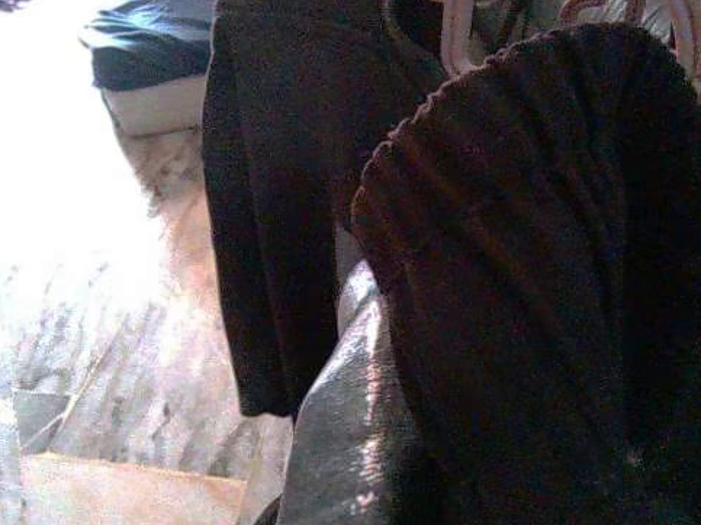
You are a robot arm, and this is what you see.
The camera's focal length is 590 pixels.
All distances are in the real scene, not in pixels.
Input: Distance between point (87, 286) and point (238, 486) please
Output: I get 447mm.
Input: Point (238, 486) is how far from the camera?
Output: 760mm, roughly.
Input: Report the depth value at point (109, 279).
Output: The camera is 1004mm from point (109, 279).
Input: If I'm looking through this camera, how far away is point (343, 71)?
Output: The depth is 205mm.
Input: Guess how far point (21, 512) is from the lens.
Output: The camera is 753mm from point (21, 512).
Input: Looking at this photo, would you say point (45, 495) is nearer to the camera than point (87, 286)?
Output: yes
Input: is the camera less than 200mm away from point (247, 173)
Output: no
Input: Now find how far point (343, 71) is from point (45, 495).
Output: It comes to 770mm.
